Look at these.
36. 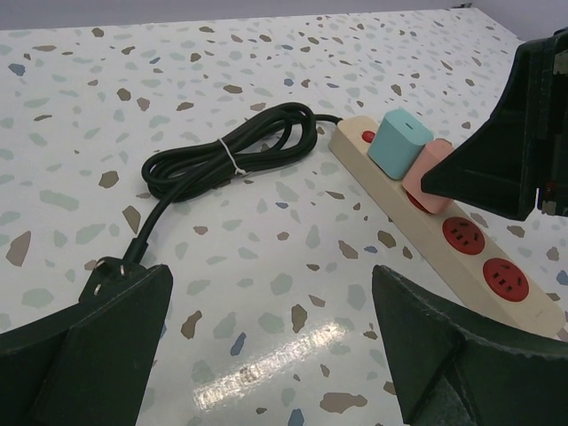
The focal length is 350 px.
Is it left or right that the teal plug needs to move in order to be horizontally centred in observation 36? left
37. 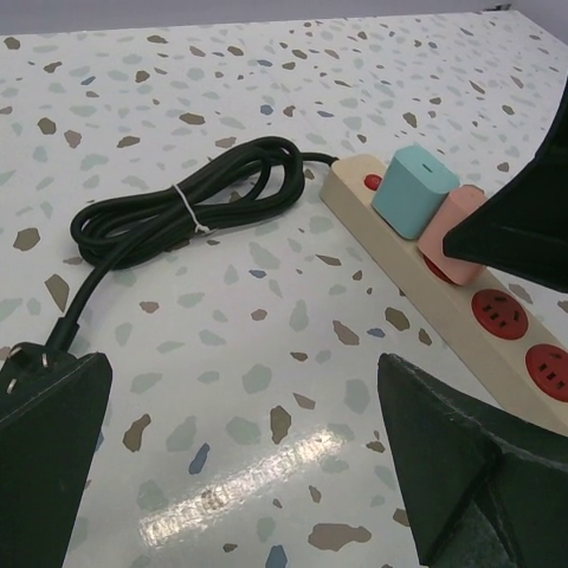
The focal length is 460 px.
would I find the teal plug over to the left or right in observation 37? right
